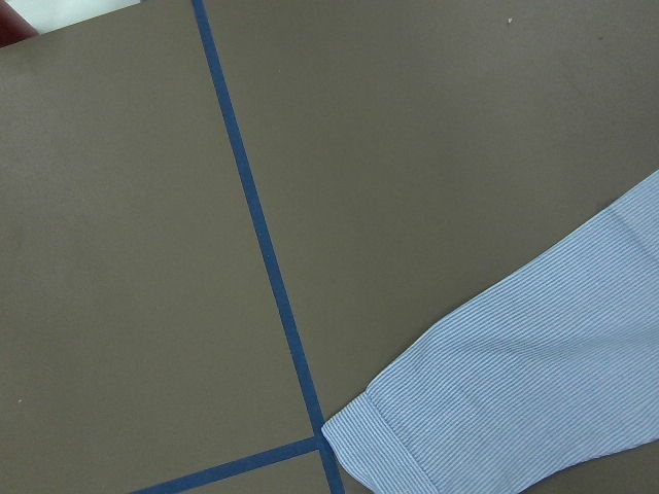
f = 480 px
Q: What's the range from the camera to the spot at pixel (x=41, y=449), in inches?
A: 14.2 inches.
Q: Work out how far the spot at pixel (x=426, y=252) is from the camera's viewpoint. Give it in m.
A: 0.374 metres.
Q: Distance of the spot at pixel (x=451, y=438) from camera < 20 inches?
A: Yep.
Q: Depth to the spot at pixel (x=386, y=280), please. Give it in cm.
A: 37.2 centimetres.
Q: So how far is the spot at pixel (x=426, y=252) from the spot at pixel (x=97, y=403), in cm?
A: 27.9 centimetres.
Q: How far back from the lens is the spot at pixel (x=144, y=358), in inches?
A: 14.6 inches.
